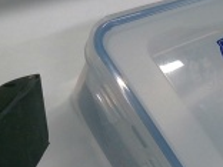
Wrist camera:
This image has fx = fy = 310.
Operator: How far back from the lens is the point at x=222, y=84?
Robot: 163 mm
Operator: How far apart, point to point, are the container at x=213, y=103 and the point at x=142, y=12?
Robot: 62 mm
Operator: Find the distance between the point at x=142, y=12 and the camera.
Robot: 171 mm
Operator: Measure how far the point at x=148, y=137 and the point at x=222, y=84 are from each other.
Robot: 55 mm
Operator: Please tell me the depth of the container at x=213, y=103 as seen from the camera.
Robot: 155 mm
Operator: How far off is the point at x=148, y=137 from whoever took this picture?
Robot: 138 mm
Operator: How long would a straight line from the point at x=0, y=32 to the point at x=222, y=120 be?
Robot: 154 mm
Operator: Am I right that the point at x=222, y=120 is closer to the camera than the point at x=0, y=32, or not? (yes/no)
Robot: Yes
